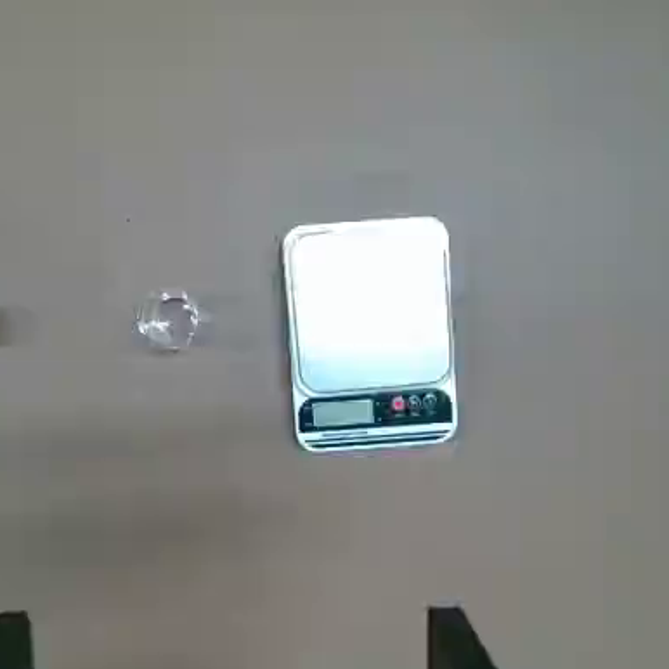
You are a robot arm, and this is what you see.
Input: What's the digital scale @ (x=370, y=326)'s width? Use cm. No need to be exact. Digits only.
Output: 15
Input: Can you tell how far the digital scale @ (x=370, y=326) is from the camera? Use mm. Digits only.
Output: 588
